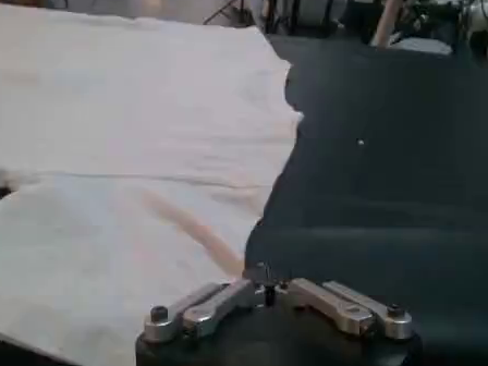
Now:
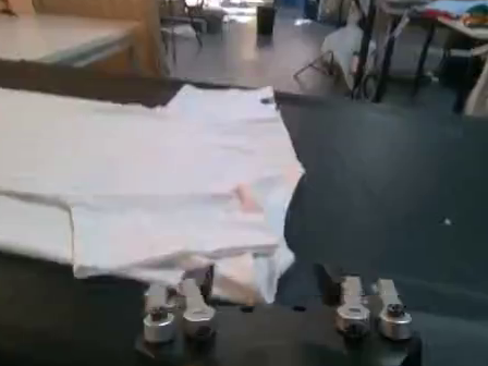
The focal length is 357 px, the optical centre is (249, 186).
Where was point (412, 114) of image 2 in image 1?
[324, 46]
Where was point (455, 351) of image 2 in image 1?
[377, 255]
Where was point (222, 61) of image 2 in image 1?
[125, 6]
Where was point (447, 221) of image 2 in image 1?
[360, 142]
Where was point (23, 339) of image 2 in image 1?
out of view
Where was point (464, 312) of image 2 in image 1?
[383, 220]
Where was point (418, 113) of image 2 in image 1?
[330, 45]
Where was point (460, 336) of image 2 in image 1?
[380, 242]
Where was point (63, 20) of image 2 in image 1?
out of view
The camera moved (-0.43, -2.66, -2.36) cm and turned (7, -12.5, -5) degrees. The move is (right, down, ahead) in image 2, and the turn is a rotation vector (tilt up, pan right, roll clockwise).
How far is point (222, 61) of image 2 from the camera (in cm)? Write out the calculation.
In image 1: (125, 6)
Lens distortion: small
With the camera's turn undone = (125, 6) rotated by (-7, 12.5, 5) degrees = (224, 58)
Shift in y = 58 - 61 = -3 px, too small to triangulate
Depth ~ 393.6 cm
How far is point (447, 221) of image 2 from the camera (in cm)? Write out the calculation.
In image 1: (360, 142)
Lens distortion: small
With the camera's turn undone = (360, 142) rotated by (-7, 12.5, 5) degrees = (454, 198)
Shift in y = 198 - 221 = -23 px
Pixels from centre = 198 - 186 = 12 px
Depth = (focal length * move down - pixels from centre * move ahead) / shift = (357 * (-2.66) - 12 * (-2.36)) / (-23) = (-949.62 - (-28.32)) / (-23) = -921.3 / (-23) = 40.1 cm
